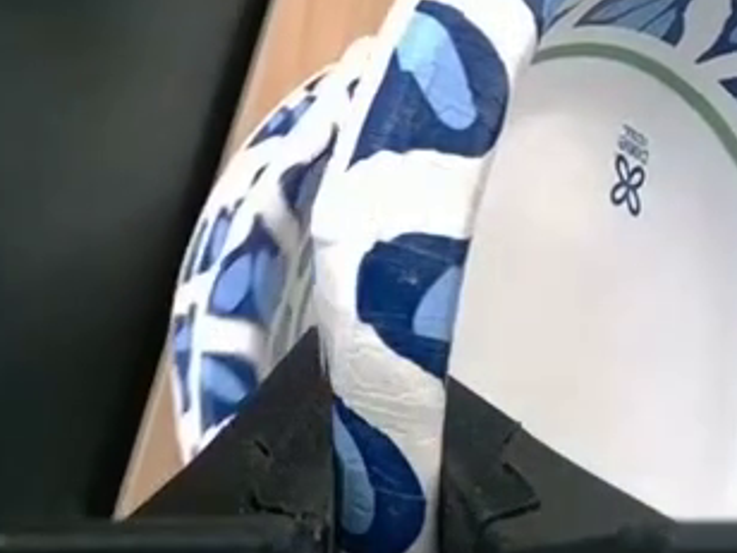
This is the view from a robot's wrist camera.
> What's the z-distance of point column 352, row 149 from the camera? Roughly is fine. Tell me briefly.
It's roughly 8 cm from the lens.
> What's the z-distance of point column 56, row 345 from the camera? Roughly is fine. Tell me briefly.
It's roughly 24 cm from the lens.
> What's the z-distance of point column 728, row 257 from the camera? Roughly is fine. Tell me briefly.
It's roughly 19 cm from the lens.
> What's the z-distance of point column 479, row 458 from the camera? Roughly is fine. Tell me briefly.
It's roughly 7 cm from the lens.
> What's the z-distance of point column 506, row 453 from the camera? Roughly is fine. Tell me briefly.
It's roughly 7 cm from the lens.
